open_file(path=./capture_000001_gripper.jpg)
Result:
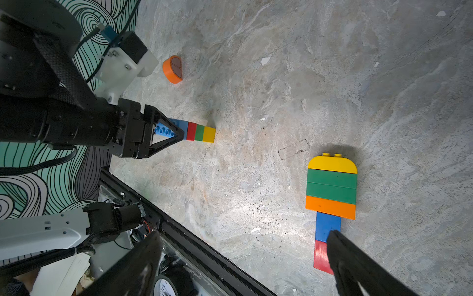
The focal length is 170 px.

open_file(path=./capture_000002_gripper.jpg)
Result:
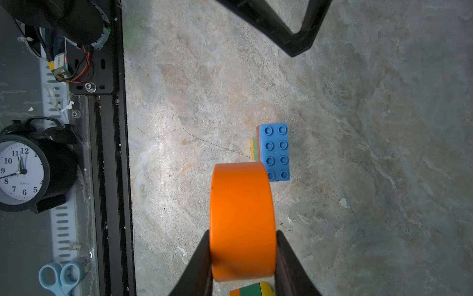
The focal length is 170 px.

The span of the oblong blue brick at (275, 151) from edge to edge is 1.4 inches.
